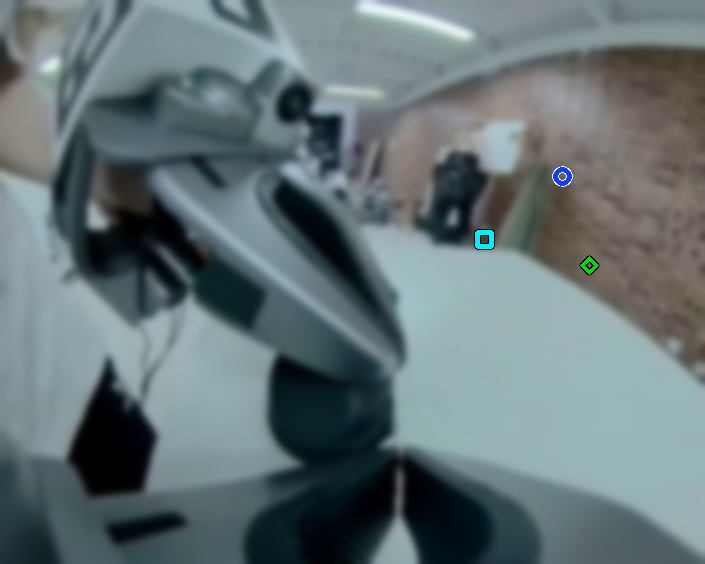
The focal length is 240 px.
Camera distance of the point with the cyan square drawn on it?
The camera is 2.60 m from the point with the cyan square drawn on it.
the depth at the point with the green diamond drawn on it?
That's 1.37 m.
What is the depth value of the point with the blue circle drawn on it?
That's 1.58 m.
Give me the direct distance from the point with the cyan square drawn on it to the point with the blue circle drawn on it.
They're about 1.14 m apart.
